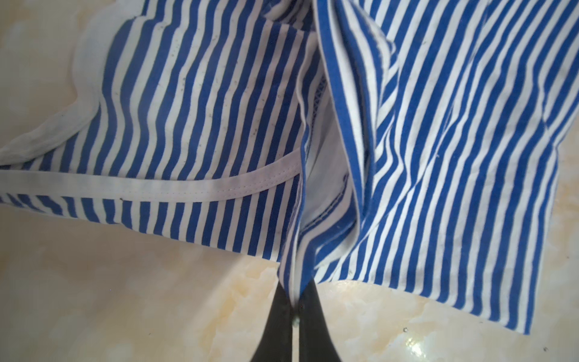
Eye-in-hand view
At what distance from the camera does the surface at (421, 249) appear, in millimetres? 137
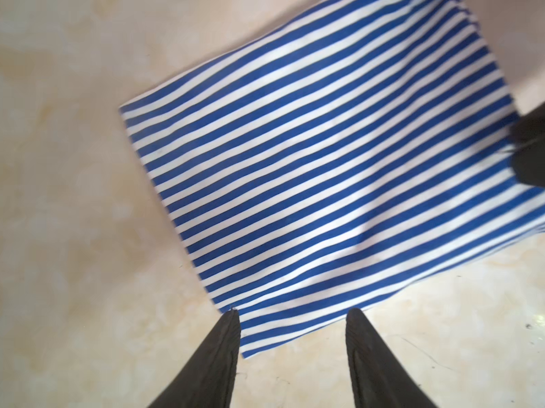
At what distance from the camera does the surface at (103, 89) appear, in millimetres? 171
